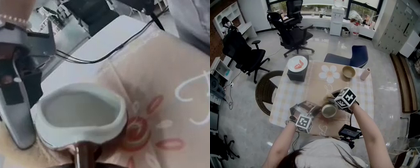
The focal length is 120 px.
Less than 20 cm from the camera: is that where point <29, 35> is?
(A) No
(B) Yes

(B) Yes

For this image, determine the depth of point <180, 88>.
(A) 156 cm
(B) 71 cm
(C) 32 cm
(D) 15 cm

(D) 15 cm

dist point <188, 166> to point <18, 158>?
(A) 5 cm
(B) 7 cm
(C) 12 cm
(D) 18 cm

(D) 18 cm

How far off is point <200, 126> from whoever took this picture?
(A) 11 cm
(B) 17 cm

(A) 11 cm

Based on this photo, what's the distance between point <180, 88> and point <200, 126>?
(A) 20 cm
(B) 37 cm
(C) 5 cm
(D) 10 cm

(C) 5 cm

